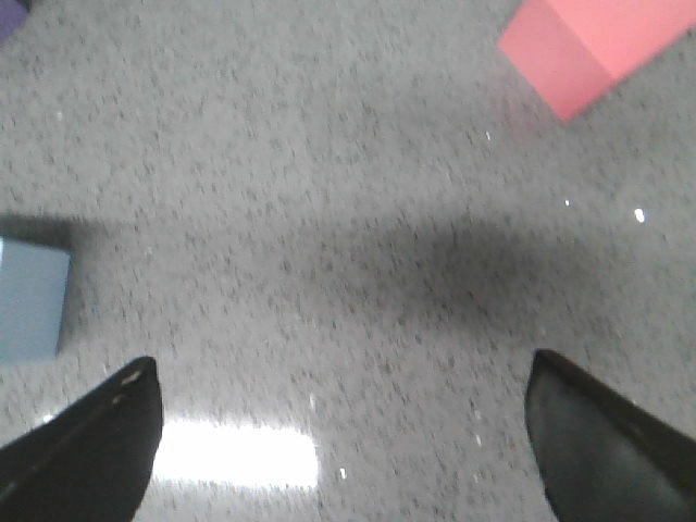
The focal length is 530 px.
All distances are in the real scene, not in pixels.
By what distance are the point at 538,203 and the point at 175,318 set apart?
0.214m

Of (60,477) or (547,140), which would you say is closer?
(60,477)

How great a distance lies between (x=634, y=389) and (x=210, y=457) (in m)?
0.232

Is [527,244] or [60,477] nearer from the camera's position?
[60,477]

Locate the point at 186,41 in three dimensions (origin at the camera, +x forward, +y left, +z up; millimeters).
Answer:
(313, 92, 120)

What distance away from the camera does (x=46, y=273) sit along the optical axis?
0.274 m

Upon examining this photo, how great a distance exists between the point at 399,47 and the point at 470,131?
6.5 cm

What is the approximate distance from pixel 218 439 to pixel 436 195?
0.590 feet

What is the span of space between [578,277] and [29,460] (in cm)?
28.7

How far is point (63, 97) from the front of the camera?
0.307 meters

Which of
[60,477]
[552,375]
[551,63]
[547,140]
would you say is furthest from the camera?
[547,140]

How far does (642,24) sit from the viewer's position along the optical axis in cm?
25.9

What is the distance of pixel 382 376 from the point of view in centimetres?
29.3

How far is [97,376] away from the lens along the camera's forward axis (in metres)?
0.289

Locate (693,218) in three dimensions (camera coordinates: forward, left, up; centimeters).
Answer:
(30.9, -19.9, 1.7)

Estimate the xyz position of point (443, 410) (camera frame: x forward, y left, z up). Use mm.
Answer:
(292, -54, -88)

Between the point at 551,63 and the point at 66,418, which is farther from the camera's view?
the point at 551,63

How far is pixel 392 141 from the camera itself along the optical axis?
0.309m

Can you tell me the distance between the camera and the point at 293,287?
298mm

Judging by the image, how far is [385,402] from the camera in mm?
291

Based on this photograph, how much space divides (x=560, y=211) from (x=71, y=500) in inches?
11.26

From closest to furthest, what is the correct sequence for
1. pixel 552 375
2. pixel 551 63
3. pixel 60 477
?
1. pixel 60 477
2. pixel 552 375
3. pixel 551 63

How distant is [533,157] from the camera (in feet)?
1.019
